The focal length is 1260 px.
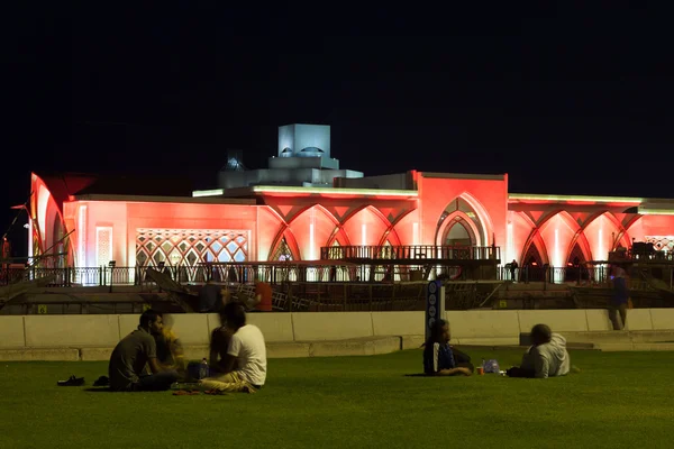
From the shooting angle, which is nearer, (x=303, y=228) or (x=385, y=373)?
(x=385, y=373)

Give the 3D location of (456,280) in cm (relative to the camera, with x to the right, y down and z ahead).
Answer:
(449, 208, 4731)

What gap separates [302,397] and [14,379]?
15.3ft

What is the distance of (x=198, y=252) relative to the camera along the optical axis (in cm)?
5472

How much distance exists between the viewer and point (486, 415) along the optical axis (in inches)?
496

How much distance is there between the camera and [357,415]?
41.5ft

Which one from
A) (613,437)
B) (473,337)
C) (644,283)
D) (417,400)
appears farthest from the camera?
(644,283)

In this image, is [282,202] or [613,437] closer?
[613,437]

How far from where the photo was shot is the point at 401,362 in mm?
21000

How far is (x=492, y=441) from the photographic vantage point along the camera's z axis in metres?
10.8

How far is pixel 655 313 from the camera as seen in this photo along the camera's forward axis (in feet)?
94.2

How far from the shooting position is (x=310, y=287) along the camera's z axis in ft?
156

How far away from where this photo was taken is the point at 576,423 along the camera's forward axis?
471 inches

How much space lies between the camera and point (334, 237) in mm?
58531

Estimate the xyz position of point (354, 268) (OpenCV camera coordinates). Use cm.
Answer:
(73, 185, 5256)

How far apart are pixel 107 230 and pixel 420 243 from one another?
1509 cm

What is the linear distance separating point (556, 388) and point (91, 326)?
403 inches

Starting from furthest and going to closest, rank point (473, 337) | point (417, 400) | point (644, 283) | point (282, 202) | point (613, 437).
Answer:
point (282, 202)
point (644, 283)
point (473, 337)
point (417, 400)
point (613, 437)

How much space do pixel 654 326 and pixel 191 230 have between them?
2934 centimetres

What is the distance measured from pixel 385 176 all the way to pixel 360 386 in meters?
47.4

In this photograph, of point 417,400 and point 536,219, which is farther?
point 536,219

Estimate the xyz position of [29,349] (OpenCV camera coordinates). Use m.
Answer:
(-5.04, 2.05, 20.70)

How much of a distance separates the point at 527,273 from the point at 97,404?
4286 cm
